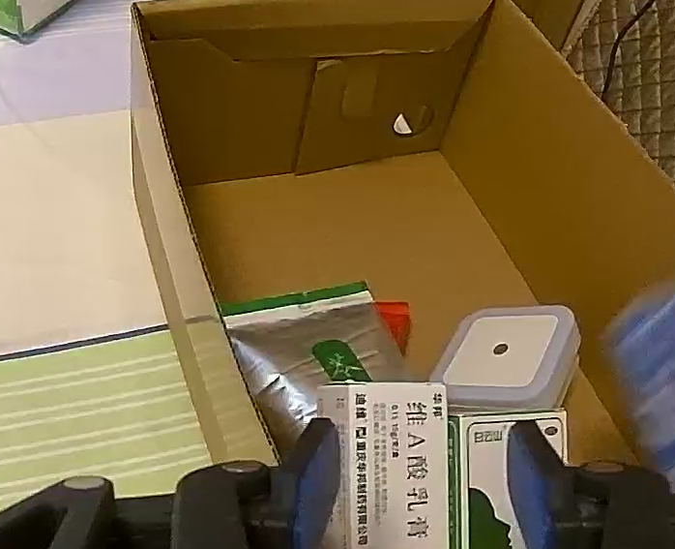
How far from the camera would you say the surface at (506, 48) is (cm)?
=> 39.8 cm.
Looking at this photo, what's the depth of the surface at (61, 181) (cm)?
=> 41.6 cm.
Estimate the distance from the camera to the surface at (279, 197). [cm]
=> 43.8 cm.
Depth estimate for the surface at (81, 220), please. [cm]
=> 40.2 cm.
In the actual world, the surface at (506, 48) is how far from the surface at (326, 159) (cm)?
=> 13.1 cm.
How far away does the surface at (468, 324) sit from the point where this was shot (cm)?
=> 36.9 cm.
Is the surface at (47, 283) or is the surface at (326, 159) the farther one from the camera?
=> The surface at (326, 159).
